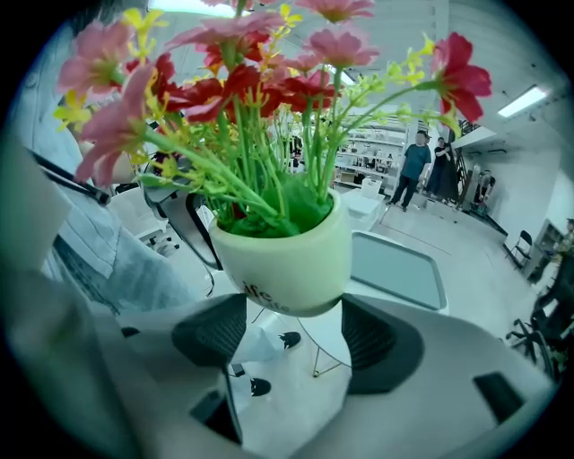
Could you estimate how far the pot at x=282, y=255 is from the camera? Around 6.3 cm
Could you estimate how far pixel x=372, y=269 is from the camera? Around 37.1 cm
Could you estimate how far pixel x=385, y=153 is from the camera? Around 283.3 cm
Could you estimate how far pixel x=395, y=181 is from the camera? Around 287.4 cm
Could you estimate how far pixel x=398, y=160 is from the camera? Around 266.7 cm
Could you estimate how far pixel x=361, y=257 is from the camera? Around 41.6 cm
